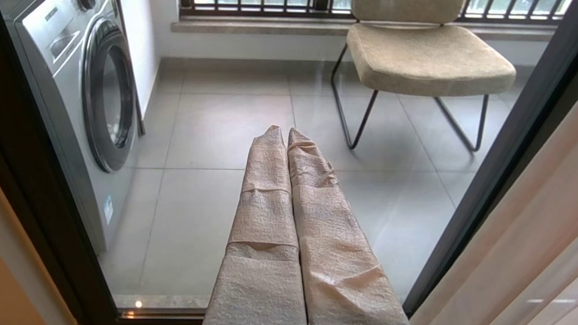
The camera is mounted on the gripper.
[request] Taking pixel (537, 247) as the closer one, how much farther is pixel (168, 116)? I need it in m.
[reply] 1.14
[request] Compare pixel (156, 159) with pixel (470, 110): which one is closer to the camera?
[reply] pixel (156, 159)
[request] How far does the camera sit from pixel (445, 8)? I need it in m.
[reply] 1.79
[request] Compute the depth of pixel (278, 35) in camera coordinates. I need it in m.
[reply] 2.04
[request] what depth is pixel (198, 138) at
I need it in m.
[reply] 1.70
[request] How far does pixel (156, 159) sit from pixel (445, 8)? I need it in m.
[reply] 1.39
